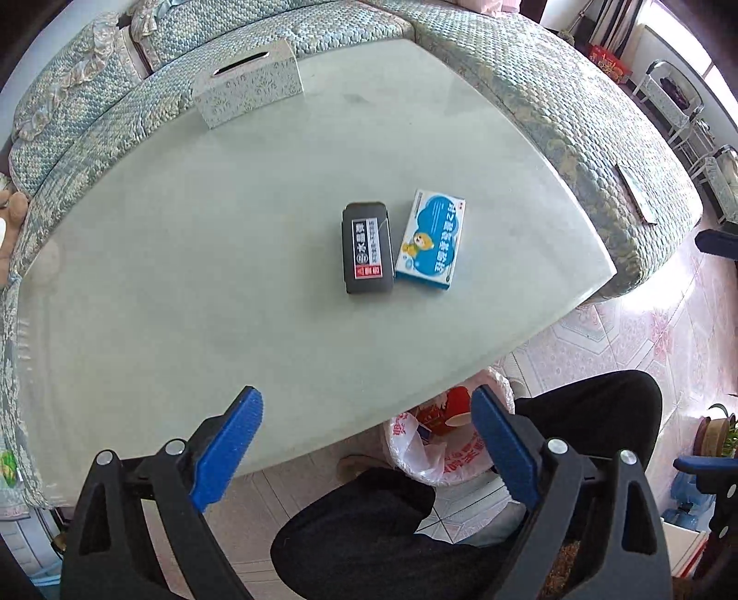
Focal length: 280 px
The dark grey box near 367,248 is roughly 53 mm across.
The vector from the blue-and-white box near 432,240 to the patterned tissue box near 249,83 has a length of 405 mm.
Looking through the camera, the pale green table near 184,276 is about 323 mm away.
Seen from the camera, the patterned tissue box near 249,83 lies at a depth of 328 mm.
